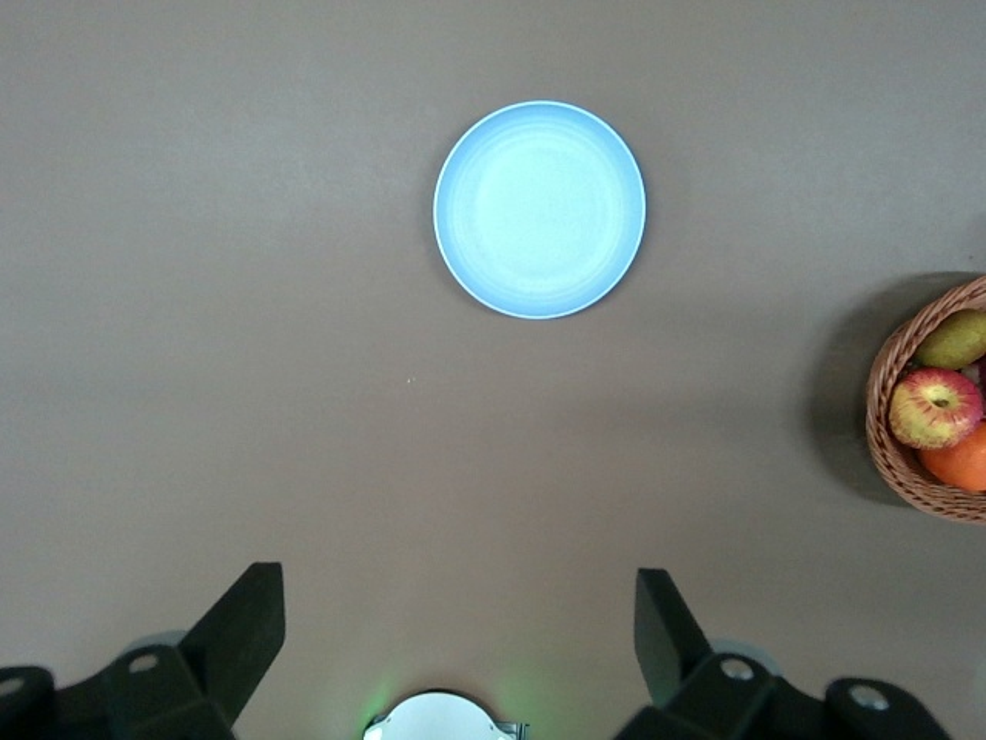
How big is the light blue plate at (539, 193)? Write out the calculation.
True size ≈ 19.9 cm
Edge pixels: (539, 102), (539, 318)
Size in pixels = 318 - 102 = 216 px
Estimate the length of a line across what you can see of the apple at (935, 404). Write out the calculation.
True size ≈ 7.1 cm
Edge pixels: (935, 369), (935, 447)
Size in pixels = 447 - 369 = 78 px
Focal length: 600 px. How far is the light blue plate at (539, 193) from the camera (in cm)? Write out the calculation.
Distance from the camera = focal length * true size / size in pixels = 600 * 19.9 / 216 = 55.3 cm
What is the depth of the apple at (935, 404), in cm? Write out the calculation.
Distance from the camera = focal length * true size / size in pixels = 600 * 7.1 / 78 = 54.6 cm
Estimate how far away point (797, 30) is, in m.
0.538
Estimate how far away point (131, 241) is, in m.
0.610
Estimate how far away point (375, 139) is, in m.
0.576
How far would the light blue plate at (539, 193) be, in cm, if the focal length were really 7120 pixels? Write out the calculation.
Distance from the camera = focal length * true size / size in pixels = 7120 * 19.9 / 216 = 656.0 cm
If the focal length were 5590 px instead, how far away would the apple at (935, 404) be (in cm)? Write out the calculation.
Distance from the camera = focal length * true size / size in pixels = 5590 * 7.1 / 78 = 508.8 cm
